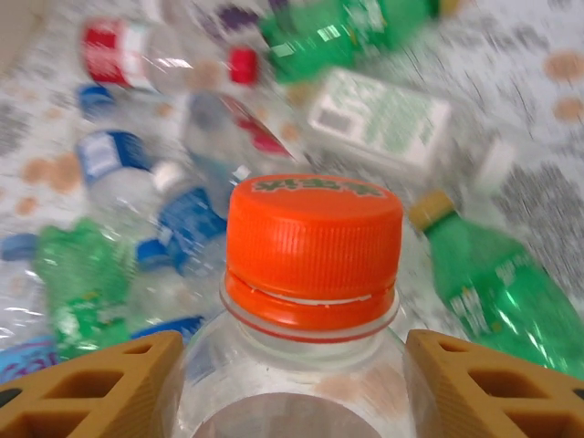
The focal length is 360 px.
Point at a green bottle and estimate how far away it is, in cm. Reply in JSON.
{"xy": [512, 309], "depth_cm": 20.0}
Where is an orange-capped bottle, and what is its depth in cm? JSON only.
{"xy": [298, 360], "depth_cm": 7.6}
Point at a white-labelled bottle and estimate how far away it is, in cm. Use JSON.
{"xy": [122, 196], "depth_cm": 29.2}
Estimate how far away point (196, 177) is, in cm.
28.7
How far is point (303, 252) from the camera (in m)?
0.064
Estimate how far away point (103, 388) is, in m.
0.072
